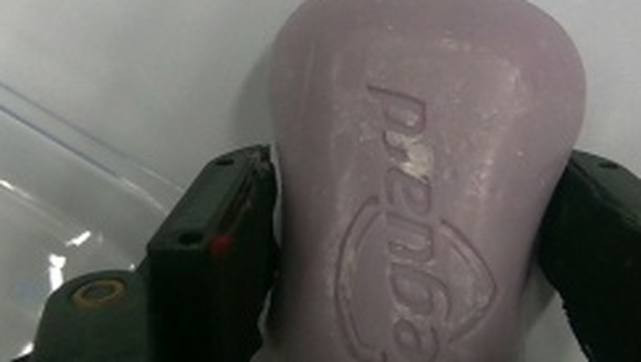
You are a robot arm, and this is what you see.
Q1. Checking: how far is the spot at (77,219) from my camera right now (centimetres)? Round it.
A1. ~12 cm

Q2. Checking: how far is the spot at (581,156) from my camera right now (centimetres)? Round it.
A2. ~9 cm

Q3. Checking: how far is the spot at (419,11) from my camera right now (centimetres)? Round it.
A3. ~8 cm

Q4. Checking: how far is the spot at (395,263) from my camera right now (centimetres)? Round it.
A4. ~7 cm

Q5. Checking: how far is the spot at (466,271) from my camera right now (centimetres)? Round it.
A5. ~7 cm

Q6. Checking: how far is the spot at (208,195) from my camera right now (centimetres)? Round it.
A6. ~8 cm

